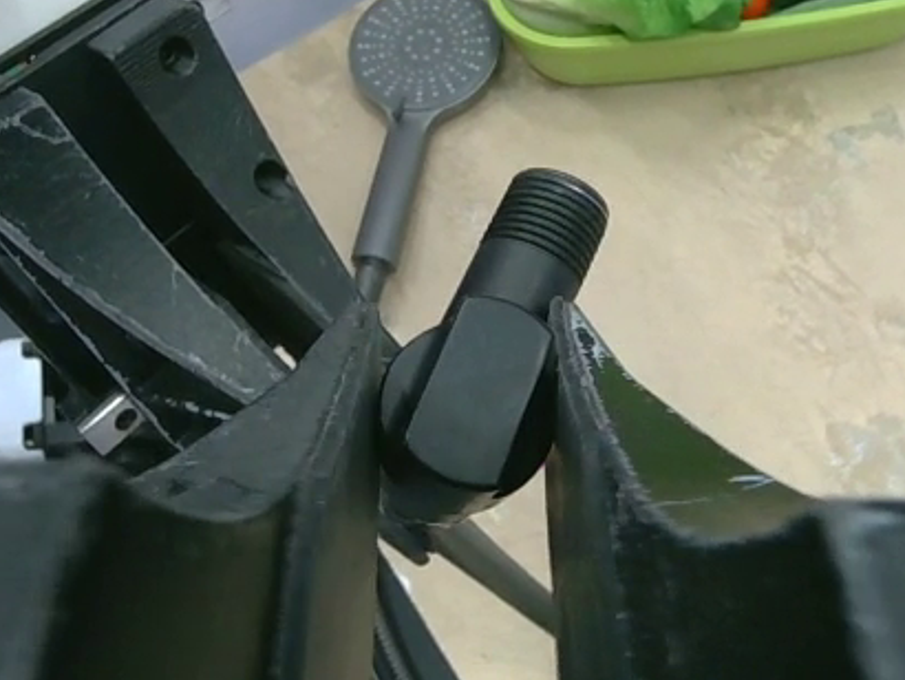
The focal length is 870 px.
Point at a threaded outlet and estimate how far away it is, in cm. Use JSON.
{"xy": [552, 210], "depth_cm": 14.6}
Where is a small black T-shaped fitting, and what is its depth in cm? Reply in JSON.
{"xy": [469, 387], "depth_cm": 12.3}
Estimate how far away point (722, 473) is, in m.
0.08
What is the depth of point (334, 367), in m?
0.11
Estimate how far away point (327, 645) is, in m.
0.07
